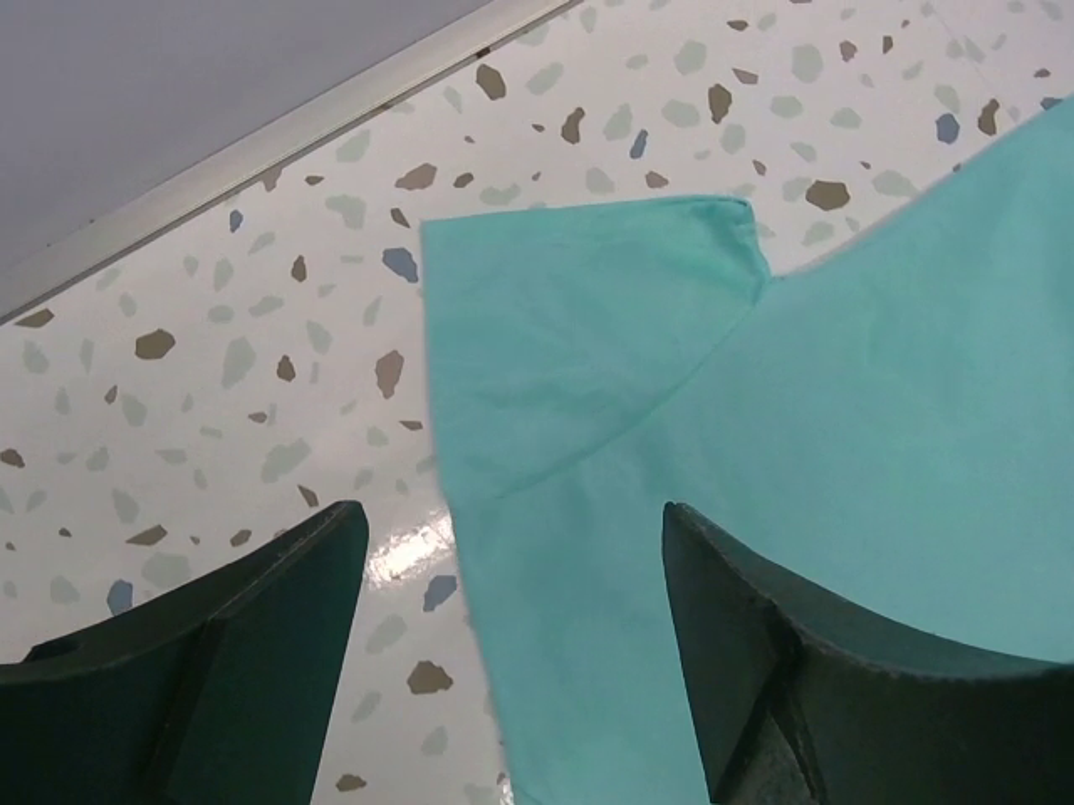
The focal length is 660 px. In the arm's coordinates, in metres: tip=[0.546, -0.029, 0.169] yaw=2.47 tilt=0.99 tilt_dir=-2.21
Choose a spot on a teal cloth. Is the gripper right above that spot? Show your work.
Teal cloth: at (863, 411)
Where the gripper would land: (537, 509)
Offset right in the picture ≈ 0.152 m
Offset up in the picture ≈ 0.045 m
Picture right, in the arm's axes = (cos(yaw), sin(yaw)) = (cos(2.47), sin(2.47)) = (-0.783, 0.622)
Picture up, in the arm's axes = (-sin(yaw), cos(yaw)) = (-0.622, -0.783)
Move = offset right × picture right + offset up × picture up = 0.152 × (-0.783, 0.622) + 0.045 × (-0.622, -0.783) = (-0.147, 0.059) m
Goal = tip + move = (0.546, -0.029) + (-0.147, 0.059) = (0.399, 0.030) m
Distance to move = √((-0.147)² + 0.059²) = 0.158 m
Lined up (within 0.02 m)? 0.158 ≥ 0.02, so no
